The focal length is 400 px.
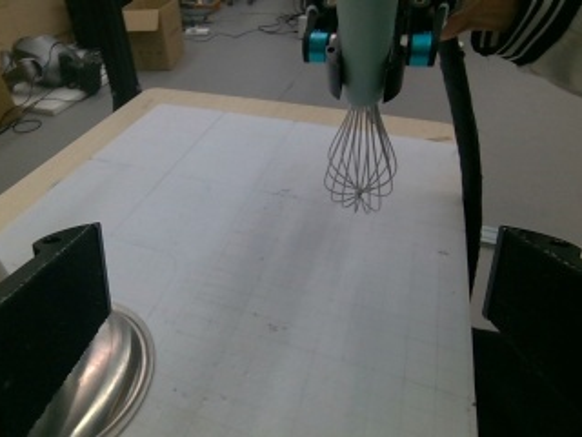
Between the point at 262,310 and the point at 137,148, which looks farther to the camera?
the point at 137,148

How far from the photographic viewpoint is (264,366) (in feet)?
1.040

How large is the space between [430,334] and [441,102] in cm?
203.9

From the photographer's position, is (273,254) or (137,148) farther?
(137,148)

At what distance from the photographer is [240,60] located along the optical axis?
2.511 metres

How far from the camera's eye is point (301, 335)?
1.116ft

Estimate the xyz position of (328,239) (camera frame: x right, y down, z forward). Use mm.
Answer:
(39, 23, 434)

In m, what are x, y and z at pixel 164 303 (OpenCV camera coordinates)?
(-0.118, 0.079, 0.359)

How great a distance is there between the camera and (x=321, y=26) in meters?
0.216

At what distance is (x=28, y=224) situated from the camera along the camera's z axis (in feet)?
1.425

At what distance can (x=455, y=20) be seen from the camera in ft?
0.981

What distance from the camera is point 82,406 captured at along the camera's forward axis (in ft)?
0.910

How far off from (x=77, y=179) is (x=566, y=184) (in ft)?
5.529

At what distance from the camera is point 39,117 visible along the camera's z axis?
194.9 centimetres

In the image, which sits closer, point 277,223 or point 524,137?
point 277,223

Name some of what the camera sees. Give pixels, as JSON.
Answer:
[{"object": "whisk", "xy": [362, 137]}]

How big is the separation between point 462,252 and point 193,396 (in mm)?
301

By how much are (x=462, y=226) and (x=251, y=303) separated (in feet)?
0.834
